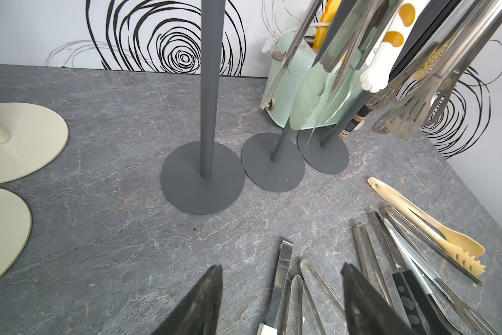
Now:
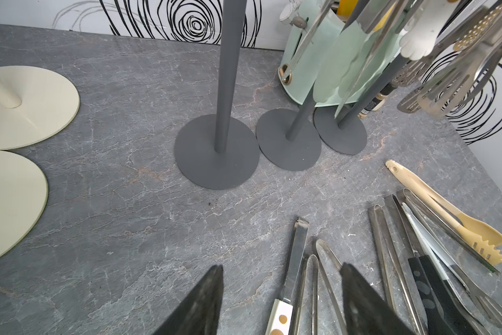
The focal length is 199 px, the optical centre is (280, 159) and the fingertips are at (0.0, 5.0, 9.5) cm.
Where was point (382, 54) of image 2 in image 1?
[347, 86]
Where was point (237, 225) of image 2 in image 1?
[222, 249]
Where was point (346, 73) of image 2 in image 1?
[316, 105]
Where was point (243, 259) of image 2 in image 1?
[228, 284]
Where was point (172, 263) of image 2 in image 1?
[155, 292]
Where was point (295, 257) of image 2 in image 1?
[280, 278]
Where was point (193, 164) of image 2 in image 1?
[179, 190]
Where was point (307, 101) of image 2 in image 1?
[286, 126]
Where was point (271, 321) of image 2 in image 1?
out of view
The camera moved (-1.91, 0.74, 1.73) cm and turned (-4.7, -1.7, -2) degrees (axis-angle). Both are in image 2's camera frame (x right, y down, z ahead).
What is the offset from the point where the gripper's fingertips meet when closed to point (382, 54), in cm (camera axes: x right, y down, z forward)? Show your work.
Same point in image 1: (347, 86)
Lens distortion: small
Without the rotation = (347, 86) rotated by (4.7, 1.7, 2) degrees = (359, 69)
Shift in x = 359 - 382 = -23 px
Pixels from centre = 359 - 280 = 79 px
Depth = (focal length * move right - pixels from centre * move ahead) / shift = (199 * (-1.91) - 79 * 1.73) / (-23) = (-380.09 - 136.67) / (-23) = -516.76 / (-23) = 22.5 cm
Right of the camera ≈ 11.5 cm
Down from the camera ≈ -11.1 cm
From the fingertips = (right, down, depth) - fingertips = (11.5, -11.1, 22.5) - (0.0, 5.0, 9.5) = (11.5, -16.1, 13.0) cm
Between the fingers? no
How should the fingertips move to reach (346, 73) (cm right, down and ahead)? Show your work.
Same point in image 1: (316, 105)
Lens distortion: small
Without the rotation = (316, 105) rotated by (4.7, 1.7, 2) degrees = (325, 88)
Shift in x = 325 - 346 = -21 px
Pixels from centre = 325 - 280 = 45 px
Depth = (focal length * move right - pixels from centre * move ahead) / shift = (199 * (-1.91) - 45 * 1.73) / (-21) = (-380.09 - 77.85) / (-21) = -457.94 / (-21) = 21.8 cm
Right of the camera ≈ 7.3 cm
Down from the camera ≈ -8.8 cm
From the fingertips = (right, down, depth) - fingertips = (7.3, -8.8, 21.8) - (0.0, 5.0, 9.5) = (7.3, -13.8, 12.3) cm
Between the fingers? no
